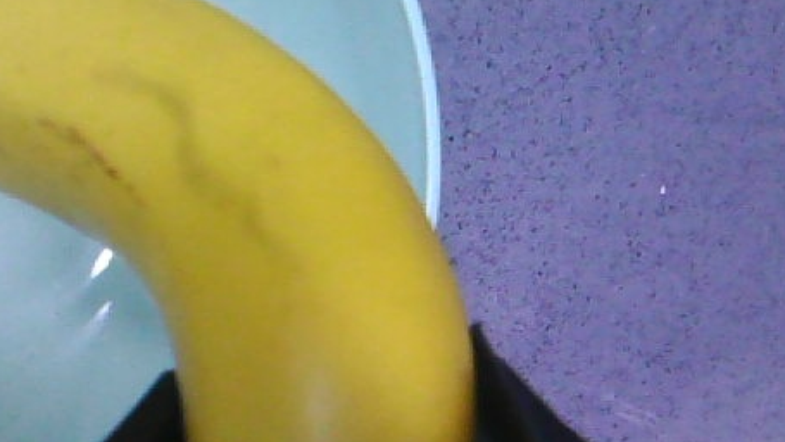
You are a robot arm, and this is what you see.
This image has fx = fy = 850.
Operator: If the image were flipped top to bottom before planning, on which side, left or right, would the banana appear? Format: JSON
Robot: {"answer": "left"}
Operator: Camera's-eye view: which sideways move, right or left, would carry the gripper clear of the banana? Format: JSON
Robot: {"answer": "right"}
